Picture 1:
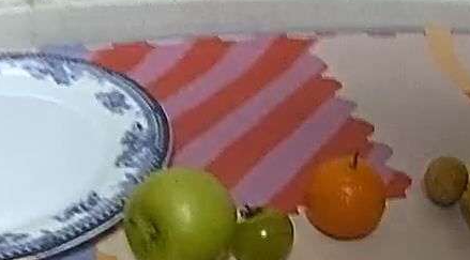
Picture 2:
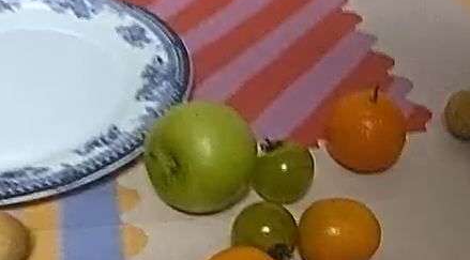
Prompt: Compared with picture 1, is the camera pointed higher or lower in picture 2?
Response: Lower.

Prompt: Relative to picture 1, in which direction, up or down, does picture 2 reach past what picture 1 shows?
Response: Down.

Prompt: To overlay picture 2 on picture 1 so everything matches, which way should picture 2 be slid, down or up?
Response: Down.

